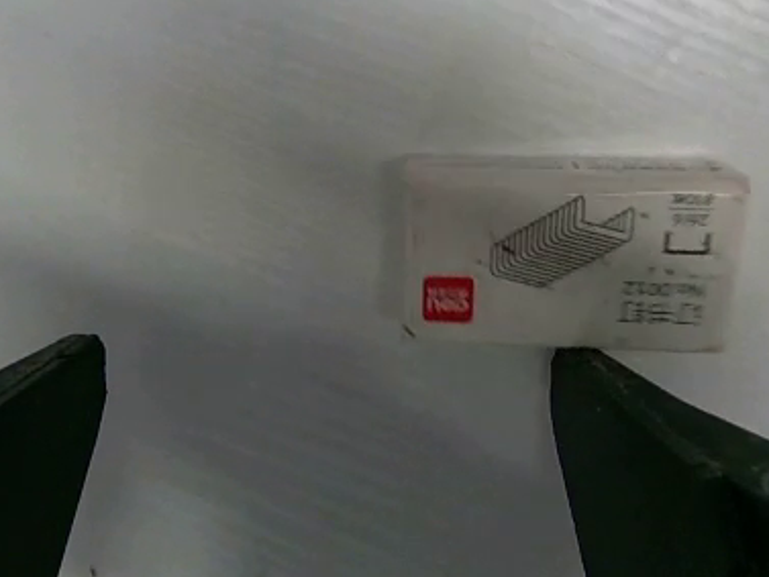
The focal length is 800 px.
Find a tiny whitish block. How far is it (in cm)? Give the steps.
Position in the image: (566, 251)
Opposite edges: (404, 253), (739, 253)
Span in pixels = 739 - 404 = 335 px
Physical span ~ 5.5 cm
Depth = focal length * physical span / span in pixels = 800 * 5.5 / 335 = 13.1 cm
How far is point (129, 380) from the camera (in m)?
0.166
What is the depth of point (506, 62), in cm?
13.8
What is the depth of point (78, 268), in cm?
16.0
